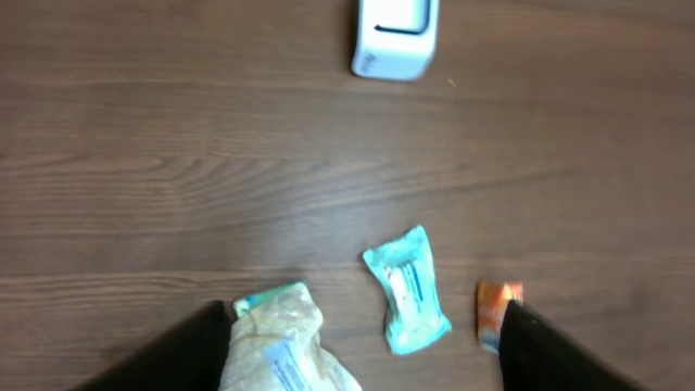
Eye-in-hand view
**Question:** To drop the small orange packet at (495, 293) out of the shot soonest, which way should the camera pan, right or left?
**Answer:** left

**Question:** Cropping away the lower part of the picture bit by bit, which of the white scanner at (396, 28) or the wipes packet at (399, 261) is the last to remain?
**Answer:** the white scanner

